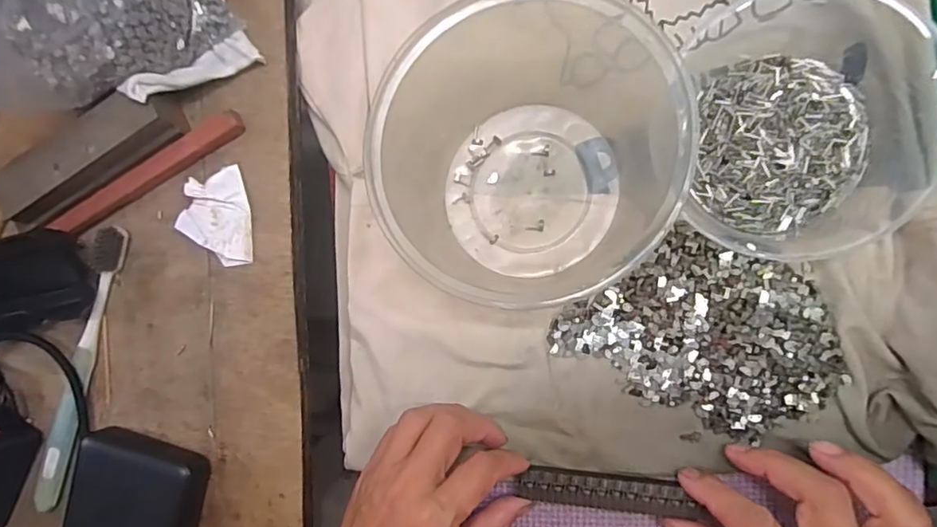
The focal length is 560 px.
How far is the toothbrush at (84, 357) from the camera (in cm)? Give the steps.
Edge pixels: (108, 227), (37, 511)
Real size across the line of sight ≈ 17.7 cm
Size in the image = √((108 − 37)² + (511 − 227)²) = 293 px
Depth = focal length × real size / size in the image = 560 × 17.7 / 293 = 33.8 cm
